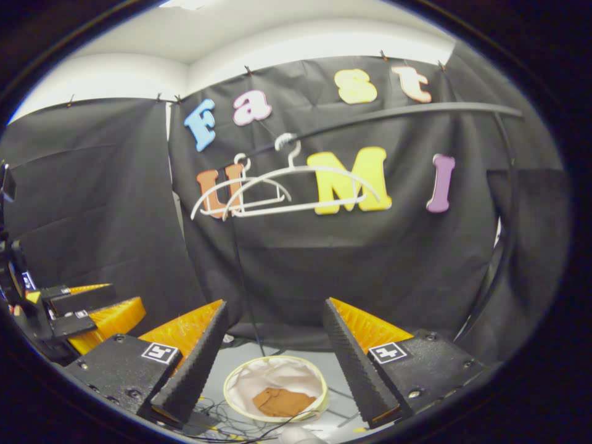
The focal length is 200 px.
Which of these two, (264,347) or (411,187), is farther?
(264,347)

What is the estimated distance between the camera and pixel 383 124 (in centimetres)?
73.2

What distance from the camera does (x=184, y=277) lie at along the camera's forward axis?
1.024 metres

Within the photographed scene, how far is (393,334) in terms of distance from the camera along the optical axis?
3.49 inches

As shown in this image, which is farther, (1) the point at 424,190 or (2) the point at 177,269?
(2) the point at 177,269

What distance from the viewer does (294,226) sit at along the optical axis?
91.4 centimetres

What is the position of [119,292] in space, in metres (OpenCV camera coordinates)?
(-1.013, 0.470, 0.742)

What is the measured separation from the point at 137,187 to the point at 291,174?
32.18 inches

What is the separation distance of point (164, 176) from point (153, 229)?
0.357 meters

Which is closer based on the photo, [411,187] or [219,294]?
[411,187]

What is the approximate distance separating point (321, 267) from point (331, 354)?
635mm

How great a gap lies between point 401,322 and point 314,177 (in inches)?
39.07

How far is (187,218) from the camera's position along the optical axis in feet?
3.452

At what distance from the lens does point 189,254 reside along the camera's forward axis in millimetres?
1082

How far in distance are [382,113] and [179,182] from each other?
114.5 cm

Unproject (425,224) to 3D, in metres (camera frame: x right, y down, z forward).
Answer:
(0.597, 0.010, 0.775)

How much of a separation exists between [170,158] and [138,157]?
0.241 metres

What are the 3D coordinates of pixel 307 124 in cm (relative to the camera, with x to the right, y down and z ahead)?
(6.4, -51.4, 82.2)

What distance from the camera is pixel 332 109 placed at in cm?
78.2

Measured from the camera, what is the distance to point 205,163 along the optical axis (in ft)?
3.206

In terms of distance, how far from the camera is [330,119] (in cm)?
79.2
